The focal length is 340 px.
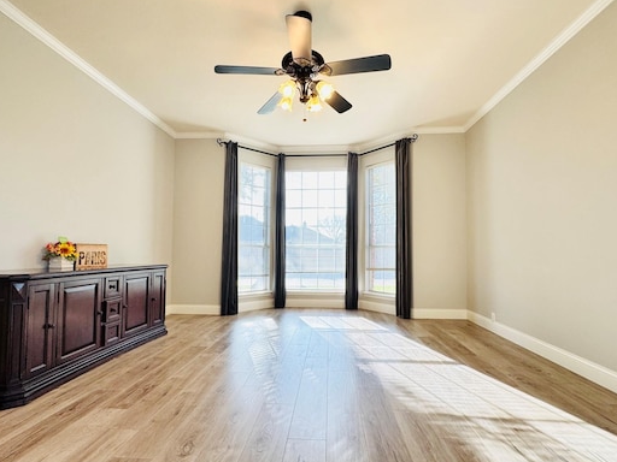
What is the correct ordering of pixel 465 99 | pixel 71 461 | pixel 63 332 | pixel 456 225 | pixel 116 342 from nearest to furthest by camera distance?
pixel 71 461 → pixel 63 332 → pixel 116 342 → pixel 465 99 → pixel 456 225

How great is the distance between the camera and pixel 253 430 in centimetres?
182

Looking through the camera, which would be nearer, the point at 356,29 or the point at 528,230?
the point at 356,29

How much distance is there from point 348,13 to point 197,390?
302cm

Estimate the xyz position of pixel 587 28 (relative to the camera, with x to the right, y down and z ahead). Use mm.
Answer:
(2165, -1572, 2637)

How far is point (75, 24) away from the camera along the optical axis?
9.29 feet

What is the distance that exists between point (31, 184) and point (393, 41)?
3.32 meters

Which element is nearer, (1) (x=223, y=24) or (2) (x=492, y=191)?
(1) (x=223, y=24)

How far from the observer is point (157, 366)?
2.87 metres

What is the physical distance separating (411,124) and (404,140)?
11.5 inches

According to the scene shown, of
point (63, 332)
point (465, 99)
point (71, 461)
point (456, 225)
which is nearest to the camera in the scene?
point (71, 461)

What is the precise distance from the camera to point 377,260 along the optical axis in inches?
223

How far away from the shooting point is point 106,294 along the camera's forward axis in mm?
3077

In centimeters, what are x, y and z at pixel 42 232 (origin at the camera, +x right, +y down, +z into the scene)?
(-234, 2, 298)

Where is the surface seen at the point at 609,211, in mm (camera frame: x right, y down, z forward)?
(2174, -141, 2421)

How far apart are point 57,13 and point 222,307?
3903mm

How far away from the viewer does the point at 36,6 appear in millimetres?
2627

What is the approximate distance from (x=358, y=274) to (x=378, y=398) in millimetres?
3580

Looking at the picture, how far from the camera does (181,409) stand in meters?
2.06

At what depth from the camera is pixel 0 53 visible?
2.59 m

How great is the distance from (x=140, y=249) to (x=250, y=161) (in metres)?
2.26

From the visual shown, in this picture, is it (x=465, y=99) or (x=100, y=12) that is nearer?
(x=100, y=12)

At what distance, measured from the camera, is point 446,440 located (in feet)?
5.68
